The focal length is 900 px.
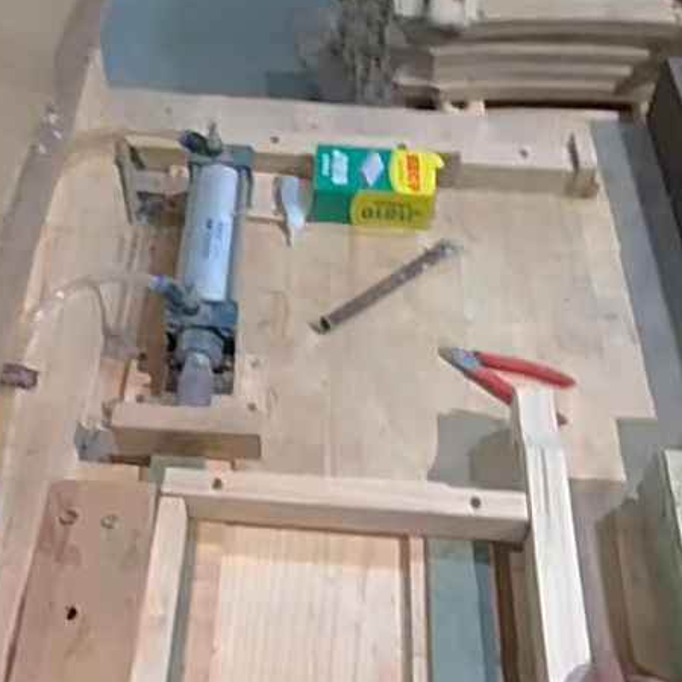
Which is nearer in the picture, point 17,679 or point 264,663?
point 17,679

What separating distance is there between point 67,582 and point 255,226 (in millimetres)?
413

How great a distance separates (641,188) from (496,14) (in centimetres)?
44.2

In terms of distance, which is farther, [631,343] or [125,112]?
[125,112]

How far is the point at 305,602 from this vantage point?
26.64 inches

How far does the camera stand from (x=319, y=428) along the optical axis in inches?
30.52

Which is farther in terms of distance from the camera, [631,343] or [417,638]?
[631,343]

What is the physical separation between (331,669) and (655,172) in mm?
629

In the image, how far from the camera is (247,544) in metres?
0.695

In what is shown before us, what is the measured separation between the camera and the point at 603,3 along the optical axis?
125.8 cm

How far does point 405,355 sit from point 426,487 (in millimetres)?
162

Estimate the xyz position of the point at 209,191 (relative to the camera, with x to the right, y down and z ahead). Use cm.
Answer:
(-12.2, -13.9, 82.8)

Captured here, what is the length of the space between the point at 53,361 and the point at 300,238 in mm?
296

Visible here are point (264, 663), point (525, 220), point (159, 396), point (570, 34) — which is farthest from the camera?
point (570, 34)

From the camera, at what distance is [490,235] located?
35.92 inches

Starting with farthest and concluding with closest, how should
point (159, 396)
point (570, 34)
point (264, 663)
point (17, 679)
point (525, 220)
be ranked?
point (570, 34)
point (525, 220)
point (159, 396)
point (264, 663)
point (17, 679)

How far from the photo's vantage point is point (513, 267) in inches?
35.18

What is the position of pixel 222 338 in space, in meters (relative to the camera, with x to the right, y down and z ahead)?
(-0.100, -0.002, 0.748)

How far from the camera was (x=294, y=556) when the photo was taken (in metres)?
0.696

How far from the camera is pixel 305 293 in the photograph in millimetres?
858

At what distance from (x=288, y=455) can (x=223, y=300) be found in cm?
14.4

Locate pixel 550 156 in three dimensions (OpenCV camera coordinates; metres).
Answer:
(0.213, -0.188, 0.926)

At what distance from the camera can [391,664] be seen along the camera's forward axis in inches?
25.66
